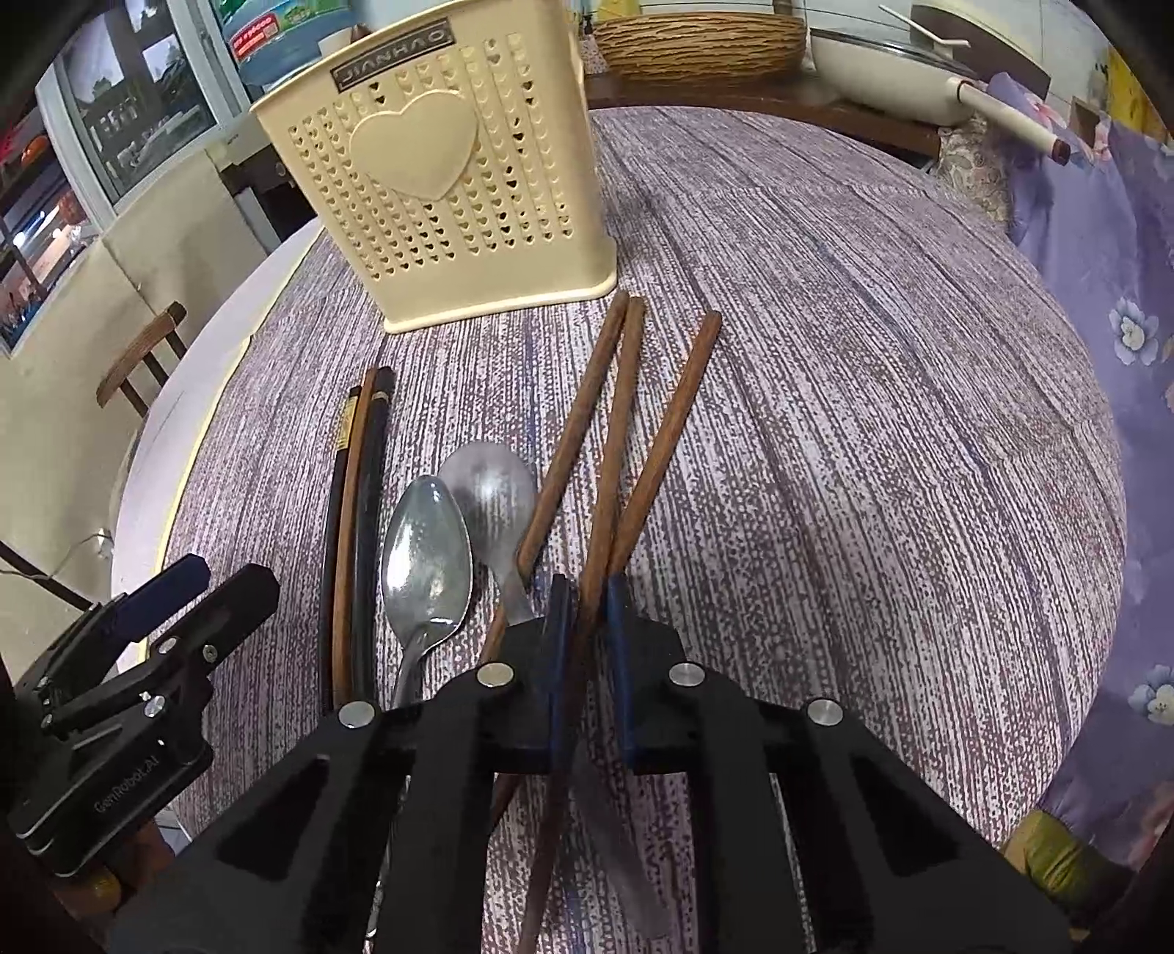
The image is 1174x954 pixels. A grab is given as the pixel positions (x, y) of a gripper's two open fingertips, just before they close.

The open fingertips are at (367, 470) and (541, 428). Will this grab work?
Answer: No

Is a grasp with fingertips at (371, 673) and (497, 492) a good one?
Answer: No

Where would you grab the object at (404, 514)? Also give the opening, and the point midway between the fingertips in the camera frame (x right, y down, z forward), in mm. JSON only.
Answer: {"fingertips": [[371, 565], [511, 571]], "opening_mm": 54, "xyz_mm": [-50, 31, 138]}

